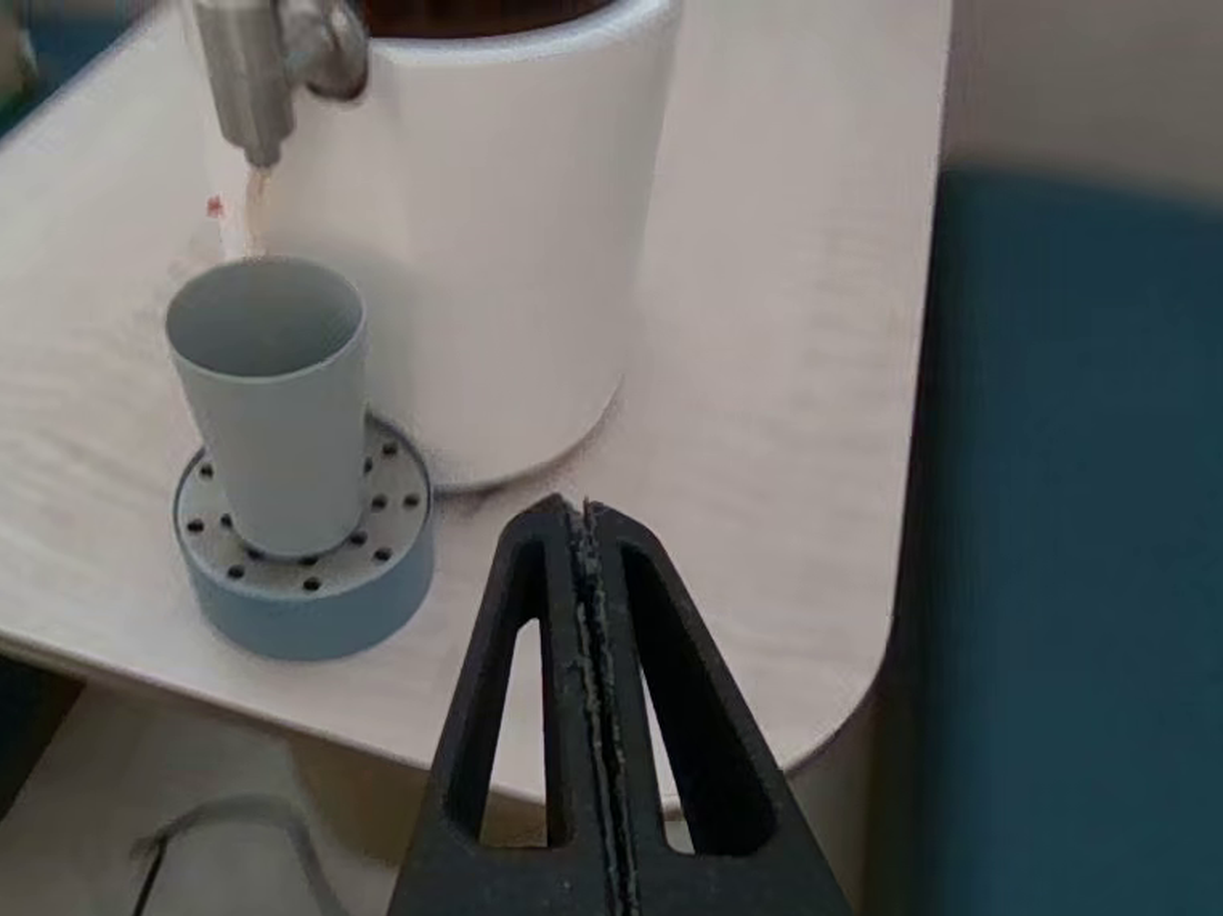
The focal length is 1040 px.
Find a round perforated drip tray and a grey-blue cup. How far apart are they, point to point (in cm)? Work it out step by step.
Round perforated drip tray: pixel (307, 552), depth ≈ 46.1 cm
Grey-blue cup: pixel (272, 421), depth ≈ 38.9 cm
Difference across the image ≈ 4.8 cm
Depth difference = 46.1 − 38.9 = 7.2 cm
Total distance = √(difference across the image² + depth difference²) = √(4.8² + 7.2²) = 8.7 cm
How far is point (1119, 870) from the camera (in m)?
0.756
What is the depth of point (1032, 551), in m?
0.942
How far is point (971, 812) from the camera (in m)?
0.793
